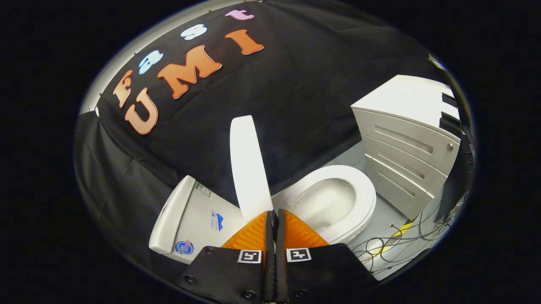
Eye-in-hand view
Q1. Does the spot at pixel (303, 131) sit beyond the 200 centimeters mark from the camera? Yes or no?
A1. no

